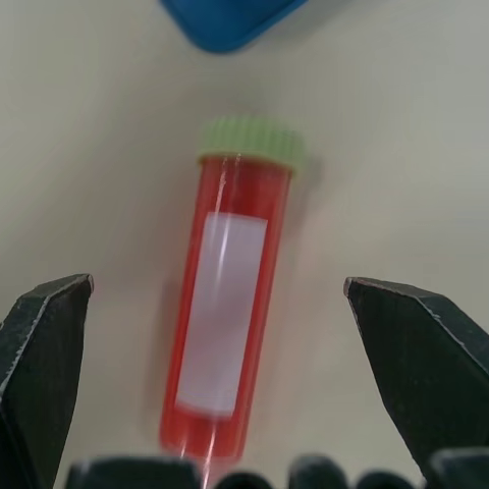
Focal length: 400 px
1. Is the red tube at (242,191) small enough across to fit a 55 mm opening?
yes
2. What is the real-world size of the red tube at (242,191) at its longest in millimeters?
My estimate is 96 mm.
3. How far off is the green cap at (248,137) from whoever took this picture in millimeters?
Roughly 121 mm.
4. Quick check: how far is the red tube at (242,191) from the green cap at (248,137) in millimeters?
Approximately 16 mm.
